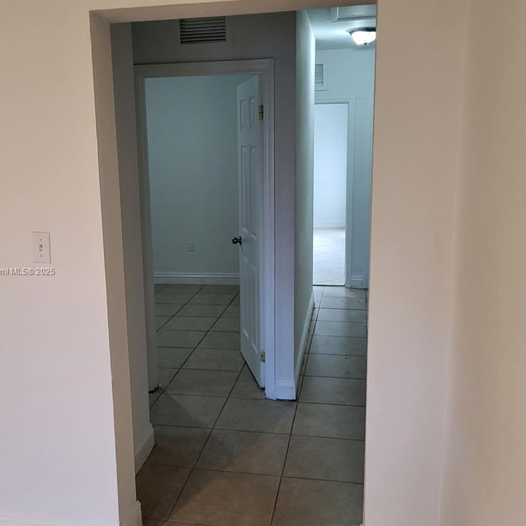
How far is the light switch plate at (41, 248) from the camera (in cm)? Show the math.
Edges: (41, 231), (42, 264)
Physical size ≈ 12.1 cm
Size in pixels = √((42 - 41)² + (264 - 231)²) = 33 px
Focal length ≈ 610 px
Distance = focal length × physical size / size in pixels = 610 × 12.1 / 33 = 223.7 cm
